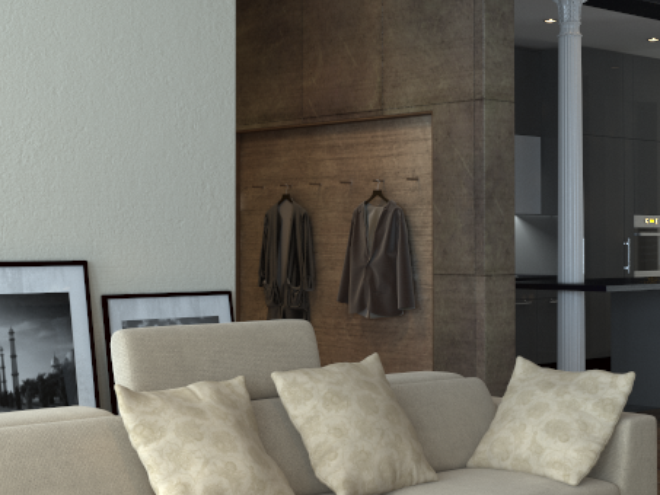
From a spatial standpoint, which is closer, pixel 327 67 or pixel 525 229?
pixel 327 67

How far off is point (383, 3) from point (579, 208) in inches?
76.6

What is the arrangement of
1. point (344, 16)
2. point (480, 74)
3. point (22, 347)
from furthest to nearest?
point (344, 16)
point (480, 74)
point (22, 347)

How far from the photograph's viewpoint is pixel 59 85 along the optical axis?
553 cm

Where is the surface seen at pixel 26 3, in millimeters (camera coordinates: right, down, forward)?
(-1269, -1023, 5420)

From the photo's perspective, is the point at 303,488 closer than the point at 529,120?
Yes

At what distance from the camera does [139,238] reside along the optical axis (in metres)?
5.80

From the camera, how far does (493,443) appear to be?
4.69 m

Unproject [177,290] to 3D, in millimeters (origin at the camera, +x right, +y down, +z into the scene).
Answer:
(-699, 195, 5936)

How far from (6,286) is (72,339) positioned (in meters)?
0.37

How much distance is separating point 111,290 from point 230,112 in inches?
41.5

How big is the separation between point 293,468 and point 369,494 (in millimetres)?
261

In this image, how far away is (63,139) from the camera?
5.54 metres

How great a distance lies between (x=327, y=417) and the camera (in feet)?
13.9

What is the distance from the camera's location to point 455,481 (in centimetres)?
446

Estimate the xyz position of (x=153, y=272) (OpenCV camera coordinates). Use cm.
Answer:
(-79, 11, 585)

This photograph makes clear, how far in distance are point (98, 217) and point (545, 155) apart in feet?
22.8

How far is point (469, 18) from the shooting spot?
7417mm

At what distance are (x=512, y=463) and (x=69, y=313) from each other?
2024 mm

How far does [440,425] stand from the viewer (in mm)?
4715

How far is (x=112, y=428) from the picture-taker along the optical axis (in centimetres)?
388

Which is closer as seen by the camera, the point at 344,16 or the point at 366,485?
the point at 366,485

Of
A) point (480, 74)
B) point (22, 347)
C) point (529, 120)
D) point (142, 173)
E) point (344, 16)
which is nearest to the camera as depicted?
point (22, 347)
